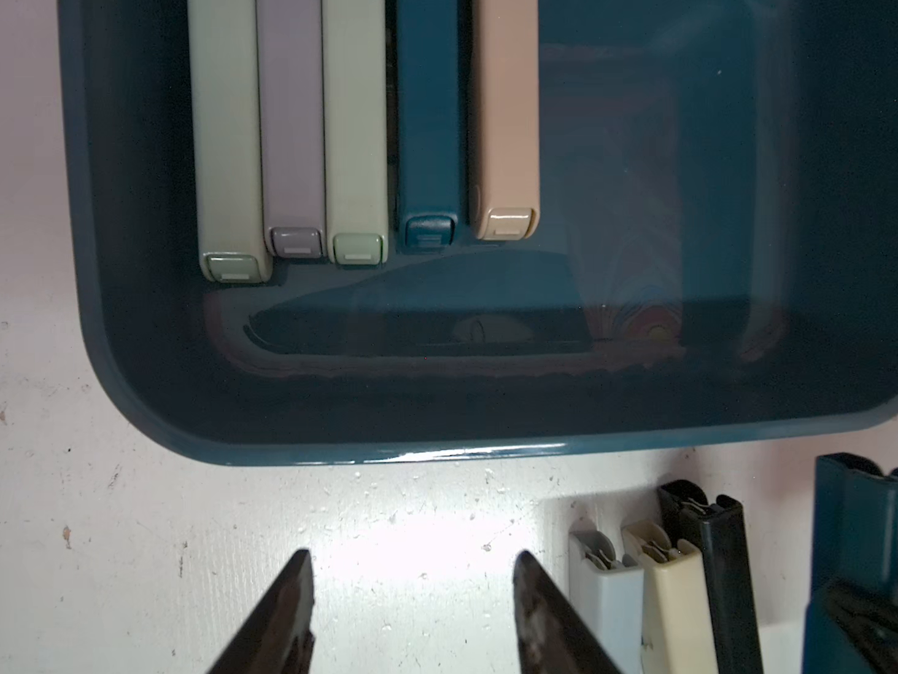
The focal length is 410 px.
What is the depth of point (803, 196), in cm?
23.3
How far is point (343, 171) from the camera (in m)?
0.183
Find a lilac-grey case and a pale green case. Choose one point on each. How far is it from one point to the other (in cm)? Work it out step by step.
Lilac-grey case: pixel (292, 107), depth: about 18.1 cm
Pale green case: pixel (229, 139), depth: about 17.9 cm
Gap in the image plane: about 3.0 cm
Depth gap = 18.1 - 17.9 = 0.2 cm
Straight-line distance = sqrt(gap in the image plane^2 + depth gap^2) = sqrt(3.0^2 + 0.2^2) = 3.0 cm
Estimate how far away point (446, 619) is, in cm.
23.0
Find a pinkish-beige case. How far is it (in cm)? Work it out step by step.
Pixel: (507, 107)
Opposite edges: (473, 110), (538, 109)
Size in pixels = sqrt((538 - 473)^2 + (110 - 109)^2) = 65 px
True size: about 3.0 cm
Distance from the camera = focal length * true size / size in pixels = 410 * 3.0 / 65 = 18.9 cm
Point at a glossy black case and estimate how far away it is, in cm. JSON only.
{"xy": [723, 586], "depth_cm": 21.3}
